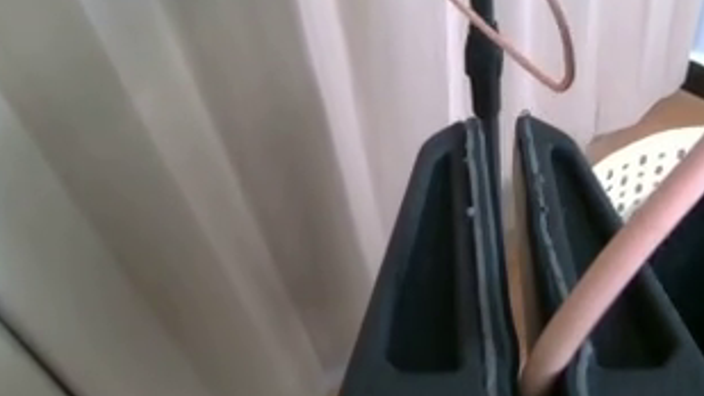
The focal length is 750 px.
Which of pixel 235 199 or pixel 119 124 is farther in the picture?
pixel 235 199

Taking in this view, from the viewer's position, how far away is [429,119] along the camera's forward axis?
1121 mm

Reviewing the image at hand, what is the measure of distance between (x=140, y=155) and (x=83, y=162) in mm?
60

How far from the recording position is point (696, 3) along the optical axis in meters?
1.556

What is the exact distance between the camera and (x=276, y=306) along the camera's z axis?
1115mm

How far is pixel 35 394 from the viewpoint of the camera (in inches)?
33.87

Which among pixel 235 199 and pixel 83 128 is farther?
pixel 235 199

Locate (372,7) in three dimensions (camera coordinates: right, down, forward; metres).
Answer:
(0.030, -0.252, 0.980)

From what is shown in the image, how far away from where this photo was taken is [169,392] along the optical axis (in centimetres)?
104.8

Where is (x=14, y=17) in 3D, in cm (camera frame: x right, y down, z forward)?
(-29.1, -15.9, 68.2)

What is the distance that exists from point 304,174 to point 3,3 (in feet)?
1.431

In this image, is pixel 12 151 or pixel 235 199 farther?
pixel 235 199

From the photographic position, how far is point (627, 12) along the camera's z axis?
1375 millimetres

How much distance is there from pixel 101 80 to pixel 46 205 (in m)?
0.161

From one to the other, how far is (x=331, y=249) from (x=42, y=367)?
0.423 meters

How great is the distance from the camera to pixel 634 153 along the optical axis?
123.9 cm

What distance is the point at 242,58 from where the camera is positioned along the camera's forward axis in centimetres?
86.2

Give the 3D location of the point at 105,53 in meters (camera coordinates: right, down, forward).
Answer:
(-0.225, -0.135, 0.715)

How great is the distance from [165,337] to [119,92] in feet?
1.312

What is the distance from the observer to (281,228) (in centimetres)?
108.1

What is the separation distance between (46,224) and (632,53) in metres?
1.167
